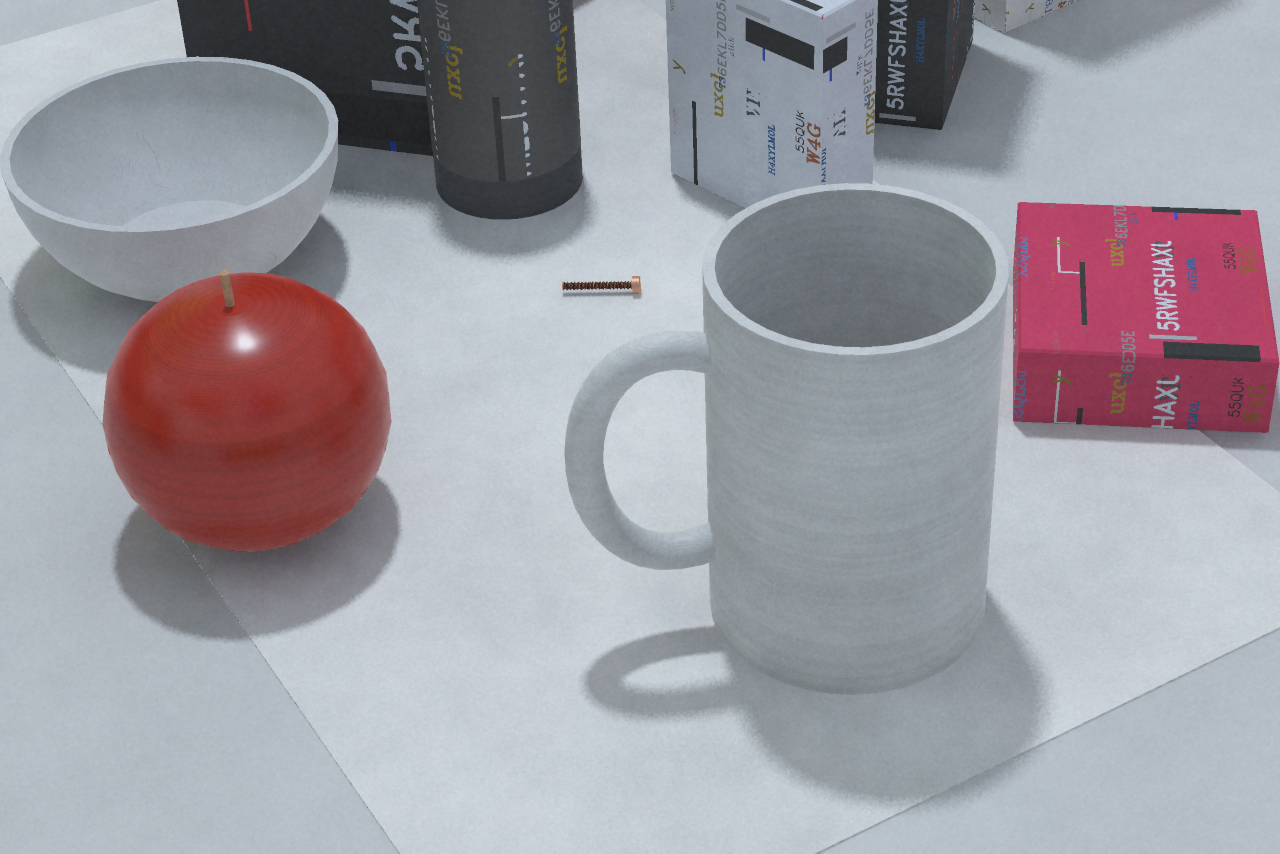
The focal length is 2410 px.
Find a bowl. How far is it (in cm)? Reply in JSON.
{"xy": [173, 171], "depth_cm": 81.0}
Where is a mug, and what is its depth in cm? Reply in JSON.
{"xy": [830, 434], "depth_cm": 56.8}
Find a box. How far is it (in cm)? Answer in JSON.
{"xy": [1142, 318], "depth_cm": 70.0}
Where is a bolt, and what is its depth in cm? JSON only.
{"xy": [606, 285], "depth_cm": 76.4}
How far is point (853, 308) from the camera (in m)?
0.631
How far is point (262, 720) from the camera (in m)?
0.621
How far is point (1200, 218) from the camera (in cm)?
74.0
